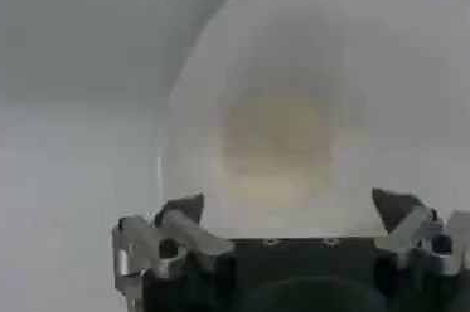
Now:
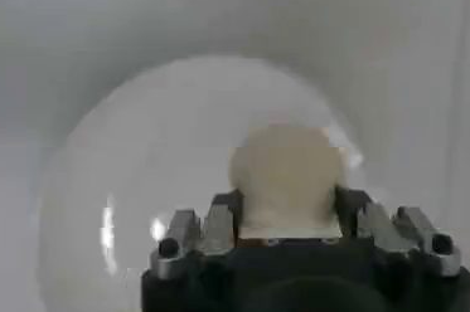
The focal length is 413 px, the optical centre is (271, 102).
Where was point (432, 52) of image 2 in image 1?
out of view
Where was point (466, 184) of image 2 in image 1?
out of view
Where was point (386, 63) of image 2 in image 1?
out of view
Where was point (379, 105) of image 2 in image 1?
out of view
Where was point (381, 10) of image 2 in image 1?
out of view
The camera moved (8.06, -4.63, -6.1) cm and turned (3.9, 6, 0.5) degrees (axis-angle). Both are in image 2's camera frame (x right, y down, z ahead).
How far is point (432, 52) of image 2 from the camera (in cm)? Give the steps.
In image 1: out of view, so can't triangulate
Depth by eye ≈ 46.9 cm
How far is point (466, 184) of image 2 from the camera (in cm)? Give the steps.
In image 1: out of view, so can't triangulate
Depth by eye ≈ 47.4 cm
